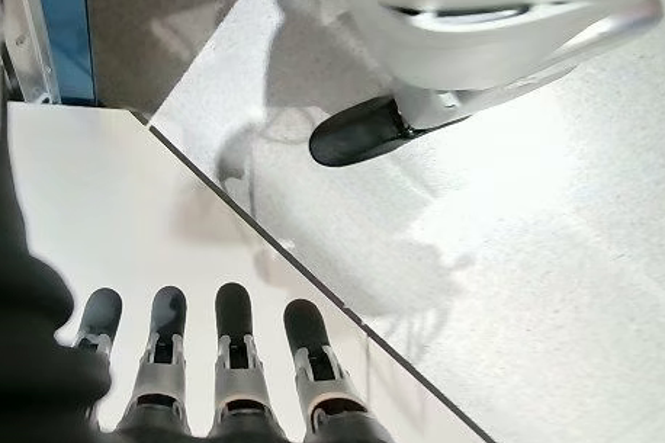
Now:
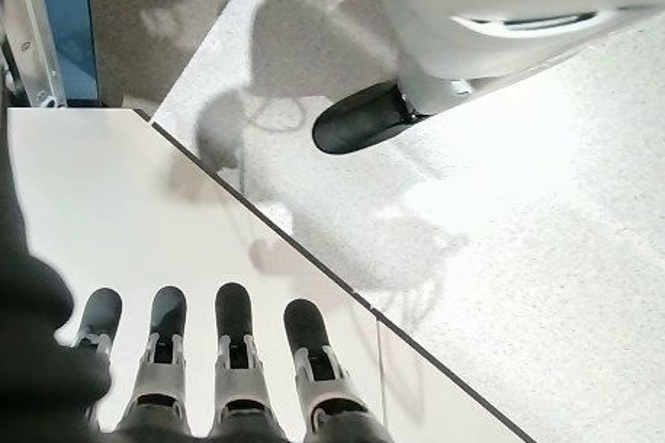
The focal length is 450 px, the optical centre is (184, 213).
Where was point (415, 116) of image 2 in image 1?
[412, 132]
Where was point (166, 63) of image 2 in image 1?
[165, 66]
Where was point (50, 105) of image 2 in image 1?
[44, 102]
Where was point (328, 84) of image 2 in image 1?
[327, 96]
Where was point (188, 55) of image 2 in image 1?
[188, 60]
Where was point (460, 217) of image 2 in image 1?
[456, 235]
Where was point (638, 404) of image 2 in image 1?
[630, 435]
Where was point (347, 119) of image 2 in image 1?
[345, 132]
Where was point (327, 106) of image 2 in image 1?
[325, 118]
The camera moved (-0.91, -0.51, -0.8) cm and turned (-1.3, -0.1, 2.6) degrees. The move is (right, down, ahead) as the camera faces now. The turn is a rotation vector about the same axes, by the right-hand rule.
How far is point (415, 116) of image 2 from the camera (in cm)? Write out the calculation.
In image 1: (412, 132)
Lens distortion: small
With the camera's turn undone = (412, 132) rotated by (1.3, 0.1, -2.6) degrees = (410, 111)
Shift in x = 410 − 415 = -5 px, too small to triangulate
Estimated depth ≈ 53.5 cm
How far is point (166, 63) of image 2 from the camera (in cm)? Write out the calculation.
In image 1: (165, 66)
Lens distortion: small
With the camera's turn undone = (165, 66) rotated by (1.3, 0.1, -2.6) degrees = (159, 56)
Shift in x = 159 − 166 = -7 px, too small to triangulate
Estimated depth ≈ 66.0 cm
